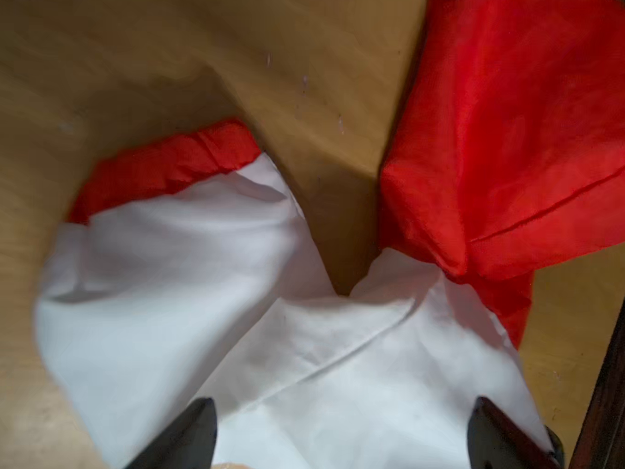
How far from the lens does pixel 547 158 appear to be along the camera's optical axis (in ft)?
0.65

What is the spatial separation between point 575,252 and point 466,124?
121 mm

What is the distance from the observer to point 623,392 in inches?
20.23

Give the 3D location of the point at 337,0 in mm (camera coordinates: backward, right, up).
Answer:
(-179, 15, 125)

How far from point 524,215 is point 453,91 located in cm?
9.8

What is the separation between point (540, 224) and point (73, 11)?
11.00 inches

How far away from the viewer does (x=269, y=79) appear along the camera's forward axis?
0.17m

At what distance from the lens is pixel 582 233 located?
20.5 centimetres

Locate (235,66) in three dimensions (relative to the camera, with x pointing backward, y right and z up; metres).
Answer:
(-0.161, -0.037, 0.078)

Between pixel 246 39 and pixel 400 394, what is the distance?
179 mm

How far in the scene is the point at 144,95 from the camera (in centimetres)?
14.6

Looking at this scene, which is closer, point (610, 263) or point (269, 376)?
point (269, 376)

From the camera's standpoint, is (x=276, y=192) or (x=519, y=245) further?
(x=519, y=245)

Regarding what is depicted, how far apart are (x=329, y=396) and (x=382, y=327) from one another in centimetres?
3.8

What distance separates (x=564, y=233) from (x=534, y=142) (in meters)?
0.07

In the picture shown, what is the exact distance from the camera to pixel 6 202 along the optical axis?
0.13 meters

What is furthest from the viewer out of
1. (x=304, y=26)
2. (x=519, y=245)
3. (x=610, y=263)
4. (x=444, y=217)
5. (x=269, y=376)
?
(x=610, y=263)

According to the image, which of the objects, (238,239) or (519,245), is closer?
(238,239)

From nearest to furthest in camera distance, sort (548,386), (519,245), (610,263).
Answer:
(519,245), (548,386), (610,263)

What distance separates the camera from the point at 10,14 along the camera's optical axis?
0.12m

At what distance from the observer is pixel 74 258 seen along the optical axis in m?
0.12

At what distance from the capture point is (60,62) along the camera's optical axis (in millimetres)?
132

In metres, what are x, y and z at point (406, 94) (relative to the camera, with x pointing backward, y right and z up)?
(-0.213, 0.066, 0.091)
